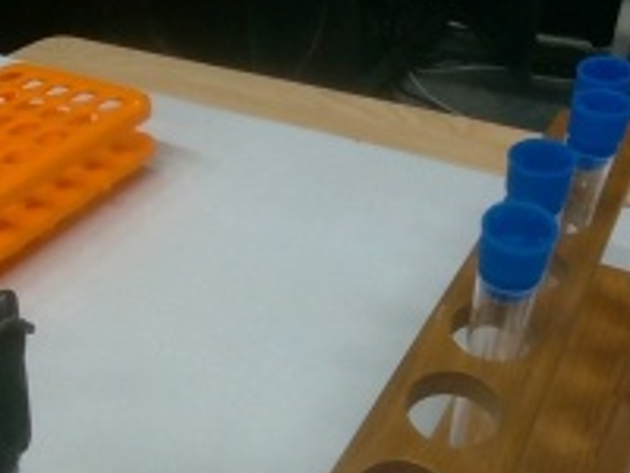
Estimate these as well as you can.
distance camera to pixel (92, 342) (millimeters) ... 304
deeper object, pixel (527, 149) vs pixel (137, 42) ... pixel (137, 42)
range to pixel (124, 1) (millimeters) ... 1631
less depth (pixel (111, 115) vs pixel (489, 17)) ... pixel (111, 115)
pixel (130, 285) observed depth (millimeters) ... 336
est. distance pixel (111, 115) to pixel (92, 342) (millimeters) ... 140
